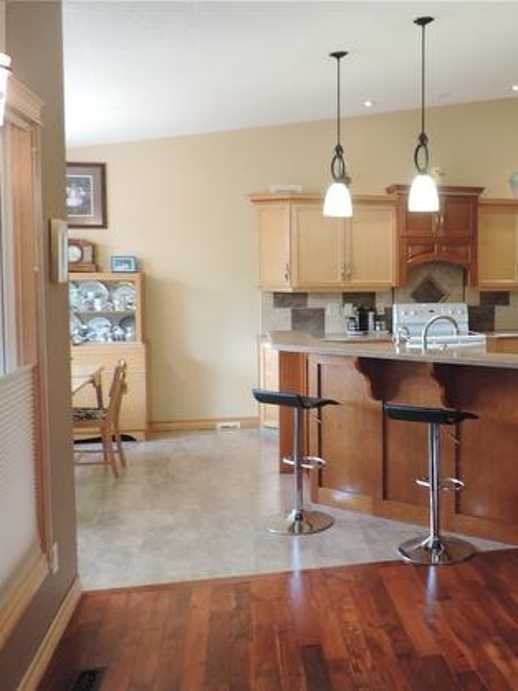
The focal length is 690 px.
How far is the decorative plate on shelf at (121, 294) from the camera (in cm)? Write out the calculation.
Edge pixels: (123, 281), (123, 311)
True size ≈ 27.6 cm
Size in the image = 311 − 281 = 30 px
Depth = focal length × true size ÷ size in the image = 690 × 27.6 ÷ 30 = 634.8 cm
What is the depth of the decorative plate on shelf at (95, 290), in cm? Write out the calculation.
Edge pixels: (79, 288), (108, 290)
True size ≈ 27.1 cm
Size in the image = √((108 − 79)² + (290 − 288)²) = 29 px
Depth = focal length × true size ÷ size in the image = 690 × 27.1 ÷ 29 = 644.8 cm
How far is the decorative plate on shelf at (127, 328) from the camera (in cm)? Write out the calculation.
Edge pixels: (127, 316), (127, 341)
True size ≈ 24.1 cm
Size in the image = 341 − 316 = 25 px
Depth = focal length × true size ÷ size in the image = 690 × 24.1 ÷ 25 = 665.2 cm
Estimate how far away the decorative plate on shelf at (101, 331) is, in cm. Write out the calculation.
Edge pixels: (99, 316), (99, 343)
True size ≈ 24.3 cm
Size in the image = 343 − 316 = 27 px
Depth = focal length × true size ÷ size in the image = 690 × 24.3 ÷ 27 = 621.0 cm
